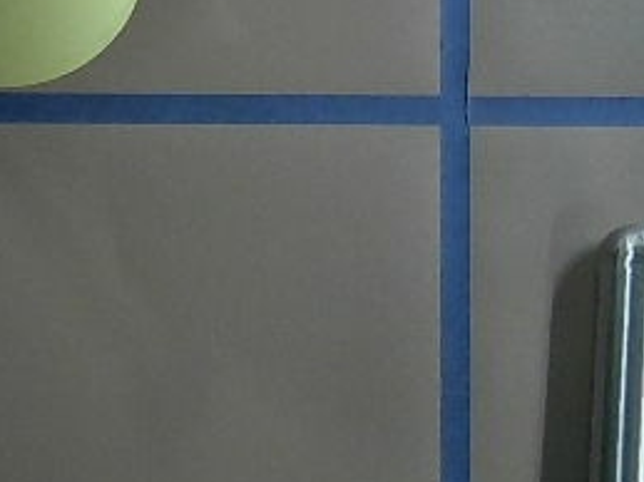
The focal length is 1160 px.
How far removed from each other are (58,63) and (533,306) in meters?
0.18

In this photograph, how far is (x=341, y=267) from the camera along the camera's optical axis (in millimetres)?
381

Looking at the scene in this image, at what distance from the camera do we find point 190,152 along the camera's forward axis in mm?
379

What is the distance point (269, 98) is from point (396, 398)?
10.8 centimetres

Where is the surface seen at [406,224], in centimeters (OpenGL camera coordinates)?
(2.8, 0.5, -38.1)

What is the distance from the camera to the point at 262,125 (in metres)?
0.38

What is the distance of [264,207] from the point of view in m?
0.38

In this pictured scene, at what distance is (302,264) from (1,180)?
0.332 ft

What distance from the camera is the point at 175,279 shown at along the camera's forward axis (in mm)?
379

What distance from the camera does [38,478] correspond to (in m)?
0.38

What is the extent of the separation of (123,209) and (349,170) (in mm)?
75

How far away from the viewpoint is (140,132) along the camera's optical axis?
1.243 feet

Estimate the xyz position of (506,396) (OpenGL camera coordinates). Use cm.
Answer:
(6.1, -5.1, -38.2)

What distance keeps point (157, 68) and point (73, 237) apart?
6.2 centimetres

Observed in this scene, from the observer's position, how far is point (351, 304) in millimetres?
381

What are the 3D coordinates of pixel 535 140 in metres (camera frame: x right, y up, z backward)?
(0.071, 0.034, -0.382)

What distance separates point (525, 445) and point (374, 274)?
76 mm

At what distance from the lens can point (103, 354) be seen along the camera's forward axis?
14.90 inches
